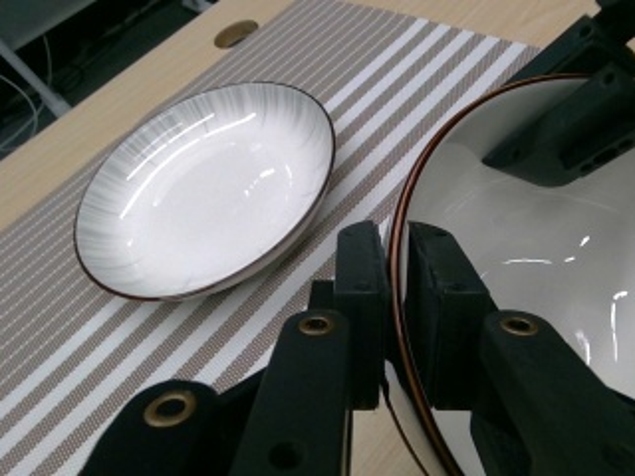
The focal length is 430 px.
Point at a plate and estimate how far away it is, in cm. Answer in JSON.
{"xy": [207, 187], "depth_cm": 30.8}
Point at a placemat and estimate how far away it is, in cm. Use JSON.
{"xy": [52, 348], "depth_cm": 26.9}
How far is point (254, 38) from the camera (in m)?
0.427
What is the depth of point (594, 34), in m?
0.102
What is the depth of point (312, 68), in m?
0.373
